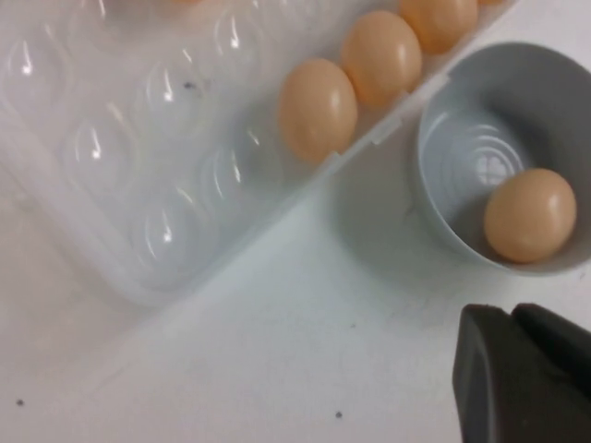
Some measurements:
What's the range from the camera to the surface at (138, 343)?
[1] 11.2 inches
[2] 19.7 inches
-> [1] 11.2 inches
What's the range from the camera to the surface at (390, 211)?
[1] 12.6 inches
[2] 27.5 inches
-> [1] 12.6 inches
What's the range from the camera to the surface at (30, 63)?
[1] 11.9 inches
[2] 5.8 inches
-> [1] 11.9 inches
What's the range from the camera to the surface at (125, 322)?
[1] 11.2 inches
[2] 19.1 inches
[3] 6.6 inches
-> [1] 11.2 inches
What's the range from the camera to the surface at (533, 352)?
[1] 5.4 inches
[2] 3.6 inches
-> [2] 3.6 inches
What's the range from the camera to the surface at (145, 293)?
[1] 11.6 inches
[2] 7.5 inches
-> [1] 11.6 inches
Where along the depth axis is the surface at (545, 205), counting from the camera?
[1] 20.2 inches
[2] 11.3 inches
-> [2] 11.3 inches
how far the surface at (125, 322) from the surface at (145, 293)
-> 0.7 inches
